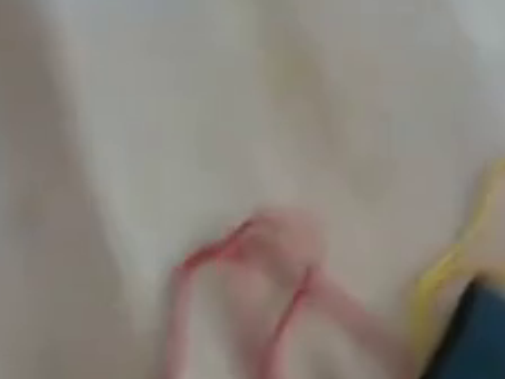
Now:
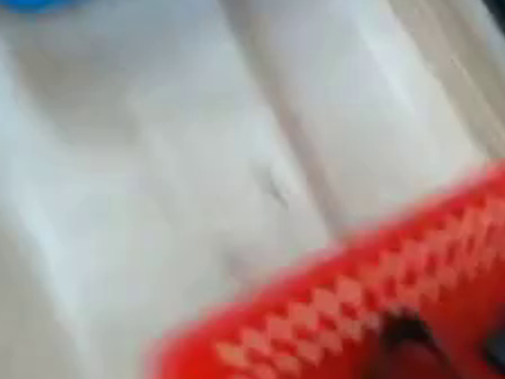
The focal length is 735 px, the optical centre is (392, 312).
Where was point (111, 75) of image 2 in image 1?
out of view
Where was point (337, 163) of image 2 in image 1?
out of view
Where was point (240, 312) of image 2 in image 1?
out of view
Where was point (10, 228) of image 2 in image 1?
out of view
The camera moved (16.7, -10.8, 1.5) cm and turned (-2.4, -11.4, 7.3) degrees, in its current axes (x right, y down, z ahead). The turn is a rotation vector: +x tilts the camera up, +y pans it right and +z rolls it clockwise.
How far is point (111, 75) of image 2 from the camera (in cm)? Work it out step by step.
Match in image 1: out of view, so can't triangulate
Depth by eye ≈ 25.2 cm
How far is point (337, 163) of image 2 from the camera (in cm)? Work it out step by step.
Match in image 1: out of view, so can't triangulate
Depth by eye ≈ 25.3 cm
